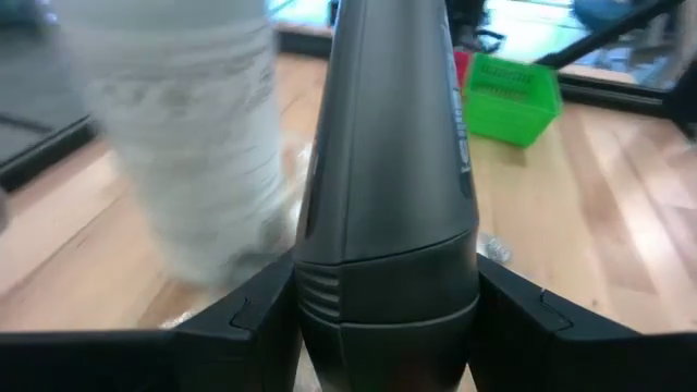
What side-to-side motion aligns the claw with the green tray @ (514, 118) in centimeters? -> right by 18.5
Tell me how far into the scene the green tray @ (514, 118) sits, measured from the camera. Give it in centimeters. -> 42.2
